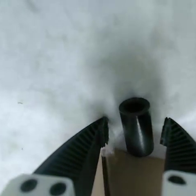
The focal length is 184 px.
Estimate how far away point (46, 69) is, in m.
0.110
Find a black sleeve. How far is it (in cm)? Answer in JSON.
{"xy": [137, 137], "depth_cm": 12.7}
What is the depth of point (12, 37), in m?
0.097
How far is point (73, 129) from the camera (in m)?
0.136
